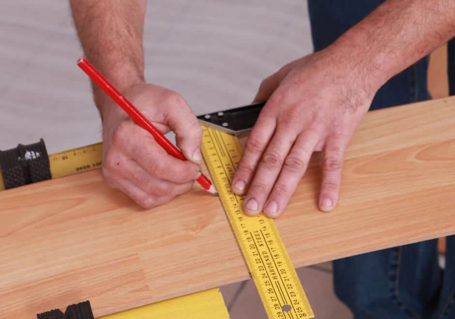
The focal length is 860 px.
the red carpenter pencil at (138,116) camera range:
78.8 centimetres
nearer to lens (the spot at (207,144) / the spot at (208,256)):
the spot at (208,256)
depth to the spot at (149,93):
82.2 centimetres
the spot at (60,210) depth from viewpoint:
81.1 centimetres
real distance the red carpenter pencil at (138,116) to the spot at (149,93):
4.2 centimetres
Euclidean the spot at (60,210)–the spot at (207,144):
16.9 centimetres
